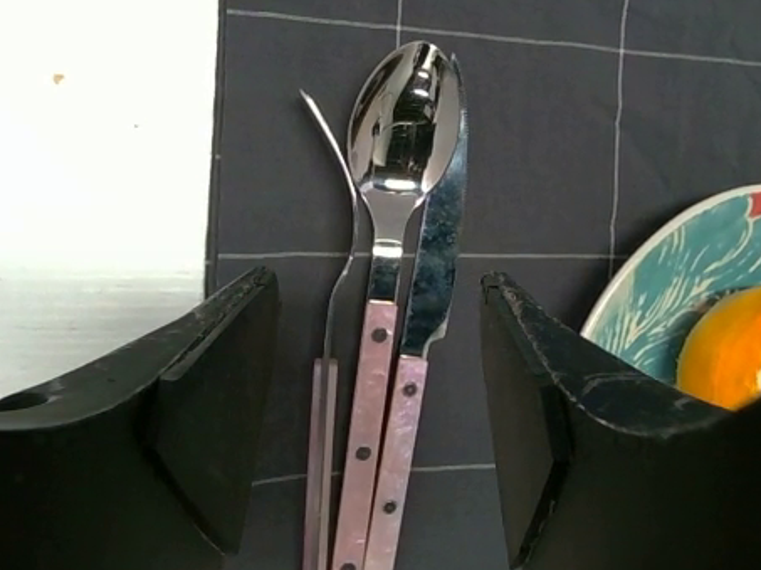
Along the tool's pointing axis, how far past the tip is the spoon at pixel (x=404, y=121), in metres?
Answer:
0.087
By how much, and which way, is the spoon at pixel (x=404, y=121) off to the side of the gripper, in metres? Positive means right.
Answer:
+0.006
